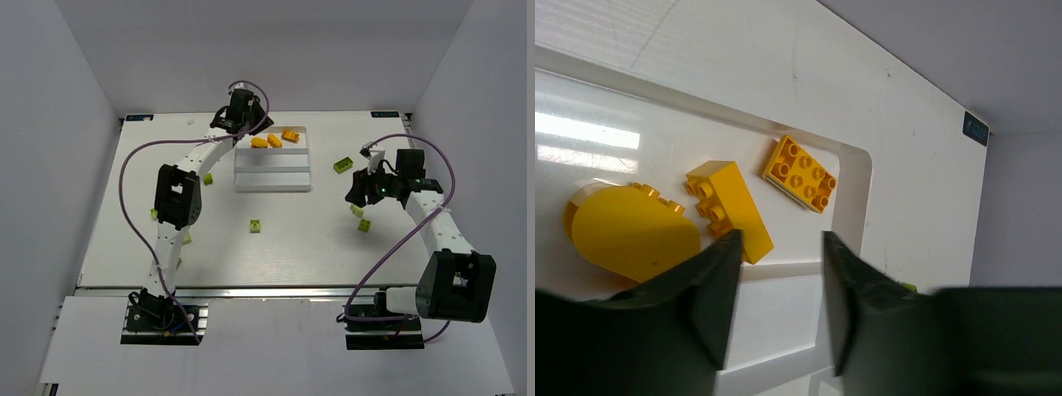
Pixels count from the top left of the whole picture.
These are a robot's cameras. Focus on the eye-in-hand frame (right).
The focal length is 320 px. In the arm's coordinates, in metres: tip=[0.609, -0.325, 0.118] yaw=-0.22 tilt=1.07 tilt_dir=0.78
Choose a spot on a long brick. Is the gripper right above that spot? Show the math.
Long brick: pixel (730, 210)
Going straight down, the gripper lands at: (697, 222)
Gap right in the picture ≈ 0.005 m
Gap up in the picture ≈ 0.009 m
Picture right, in the arm's axes = (cos(yaw), sin(yaw)) = (cos(-0.22), sin(-0.22)) = (0.976, -0.218)
Picture up, in the arm's axes = (-sin(yaw), cos(yaw)) = (0.218, 0.976)
Move = gap right × picture right + gap up × picture up = 0.005 × (0.976, -0.218) + 0.009 × (0.218, 0.976) = (0.007, 0.008) m
Target = tip + move = (0.609, -0.325) + (0.007, 0.008) = (0.616, -0.317) m
Length of the move = √(0.007² + 0.008²) = 0.011 m
Lined up (within 0.02 m)? 0.011 < 0.02, so yes
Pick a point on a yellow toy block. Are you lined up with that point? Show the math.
Yellow toy block: pixel (799, 174)
Going straight down, the gripper lands at: (697, 222)
Gap right in the picture ≈ 0.069 m
Gap up in the picture ≈ 0.032 m
Picture right, in the arm's axes = (cos(yaw), sin(yaw)) = (cos(-0.22), sin(-0.22)) = (0.976, -0.218)
Picture up, in the arm's axes = (-sin(yaw), cos(yaw)) = (0.218, 0.976)
Move = gap right × picture right + gap up × picture up = 0.069 × (0.976, -0.218) + 0.032 × (0.218, 0.976) = (0.074, 0.016) m
Target = tip + move = (0.609, -0.325) + (0.074, 0.016) = (0.683, -0.309) m
Length of the move = √(0.074² + 0.016²) = 0.076 m
Lined up (within 0.02 m)? 0.076 ≥ 0.02, so no
